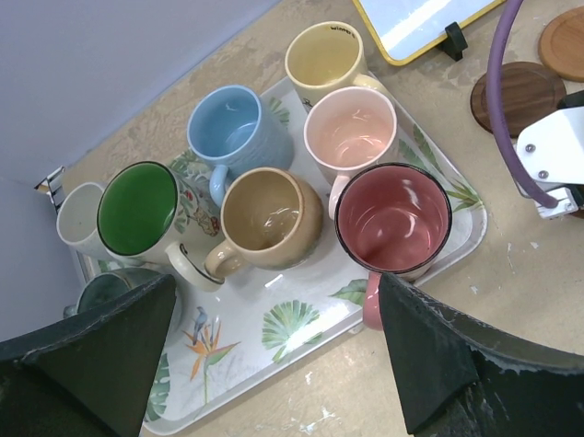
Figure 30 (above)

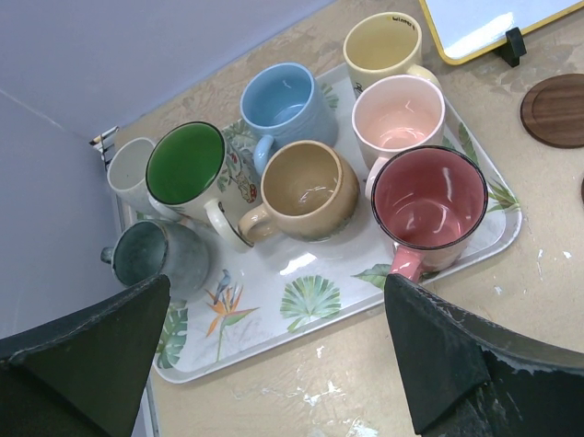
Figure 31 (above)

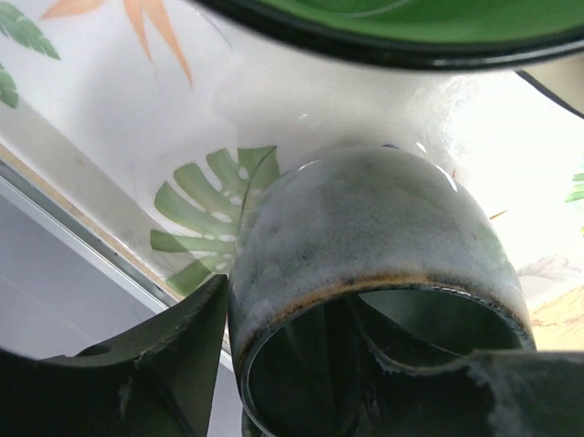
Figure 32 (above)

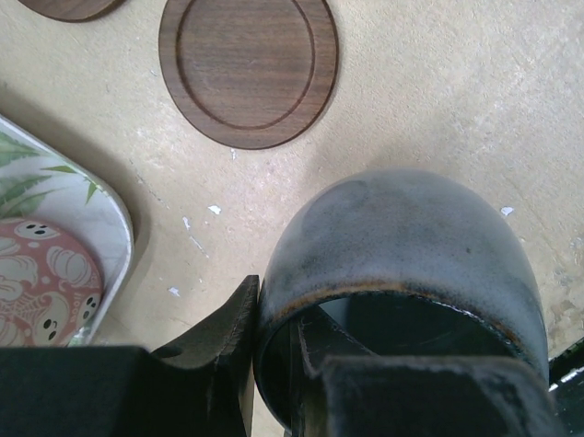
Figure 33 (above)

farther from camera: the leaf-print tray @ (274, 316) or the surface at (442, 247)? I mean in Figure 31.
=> The leaf-print tray @ (274, 316).
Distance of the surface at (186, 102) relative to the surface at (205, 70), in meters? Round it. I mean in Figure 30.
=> Approximately 0.06 meters.
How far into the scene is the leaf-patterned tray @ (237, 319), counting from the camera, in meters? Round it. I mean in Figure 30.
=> Approximately 0.41 meters.
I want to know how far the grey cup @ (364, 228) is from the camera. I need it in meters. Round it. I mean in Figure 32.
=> Approximately 0.10 meters.
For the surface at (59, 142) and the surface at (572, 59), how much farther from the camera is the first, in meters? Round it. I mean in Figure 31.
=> Approximately 0.18 meters.
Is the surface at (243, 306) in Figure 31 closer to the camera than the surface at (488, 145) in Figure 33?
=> Nope.
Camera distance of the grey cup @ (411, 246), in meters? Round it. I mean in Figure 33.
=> Approximately 0.09 meters.
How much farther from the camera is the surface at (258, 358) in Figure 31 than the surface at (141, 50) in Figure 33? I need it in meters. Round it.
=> 0.22 meters.
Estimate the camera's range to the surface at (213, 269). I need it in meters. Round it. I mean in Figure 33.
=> Approximately 0.23 meters.
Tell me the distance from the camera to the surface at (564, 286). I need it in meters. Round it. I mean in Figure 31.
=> Approximately 0.33 meters.
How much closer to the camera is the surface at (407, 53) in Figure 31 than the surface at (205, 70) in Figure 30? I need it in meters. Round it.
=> 0.15 meters.
